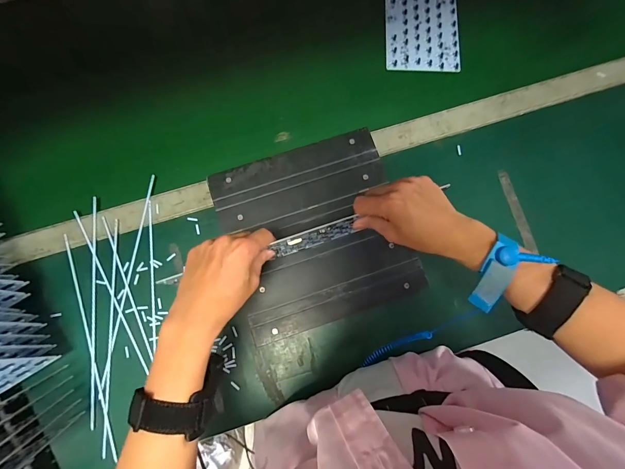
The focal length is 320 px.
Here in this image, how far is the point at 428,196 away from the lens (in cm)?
30.0

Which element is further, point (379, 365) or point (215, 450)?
point (215, 450)

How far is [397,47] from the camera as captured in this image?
52.7cm

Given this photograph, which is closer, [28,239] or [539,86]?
[28,239]

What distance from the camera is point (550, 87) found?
0.510 metres

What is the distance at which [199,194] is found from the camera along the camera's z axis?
46.9 centimetres

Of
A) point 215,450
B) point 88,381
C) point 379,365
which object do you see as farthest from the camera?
point 215,450

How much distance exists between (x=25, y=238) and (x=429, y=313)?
1.900 feet

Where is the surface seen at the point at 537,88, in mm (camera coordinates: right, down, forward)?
(360, -233, 508)

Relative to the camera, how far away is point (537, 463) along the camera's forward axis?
152 mm

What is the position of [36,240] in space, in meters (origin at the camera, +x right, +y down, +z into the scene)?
(-0.392, 0.009, 0.451)

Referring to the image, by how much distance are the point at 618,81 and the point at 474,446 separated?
657 millimetres

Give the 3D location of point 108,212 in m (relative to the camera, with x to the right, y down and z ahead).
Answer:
(-0.296, -0.032, 0.462)

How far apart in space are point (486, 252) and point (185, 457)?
289 millimetres

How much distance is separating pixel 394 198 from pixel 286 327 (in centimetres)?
23.5

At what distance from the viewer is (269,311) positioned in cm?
42.6

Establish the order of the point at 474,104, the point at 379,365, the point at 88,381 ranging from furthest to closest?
the point at 474,104
the point at 88,381
the point at 379,365

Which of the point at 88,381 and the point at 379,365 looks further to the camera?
the point at 88,381

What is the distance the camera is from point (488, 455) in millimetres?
161

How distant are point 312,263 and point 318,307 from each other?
2.40 inches

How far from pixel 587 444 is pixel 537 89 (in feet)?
1.739

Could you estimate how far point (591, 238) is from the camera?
0.807 m

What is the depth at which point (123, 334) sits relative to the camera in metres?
0.436
